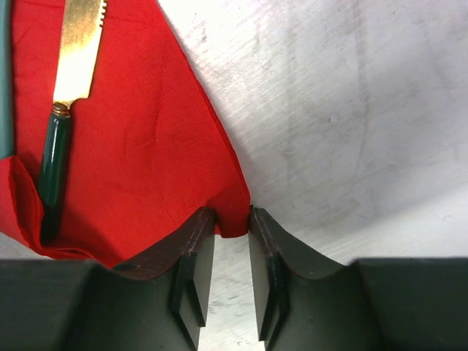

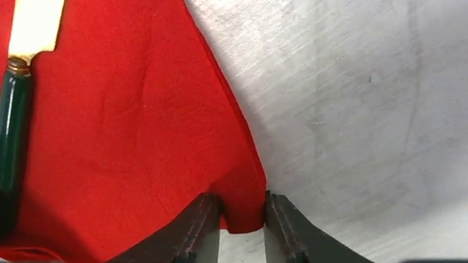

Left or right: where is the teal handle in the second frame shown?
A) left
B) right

A

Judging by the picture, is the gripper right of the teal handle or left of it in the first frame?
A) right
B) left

A

